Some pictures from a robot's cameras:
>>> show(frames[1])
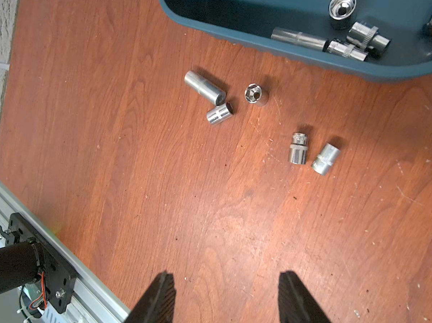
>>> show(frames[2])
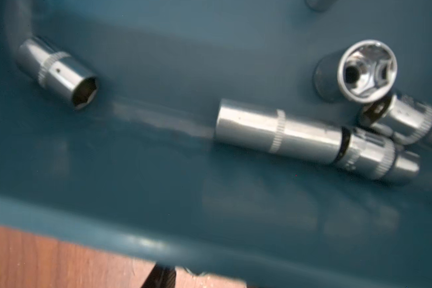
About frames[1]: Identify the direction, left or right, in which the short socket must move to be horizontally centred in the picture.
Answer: left
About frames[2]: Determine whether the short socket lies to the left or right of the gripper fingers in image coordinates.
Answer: left
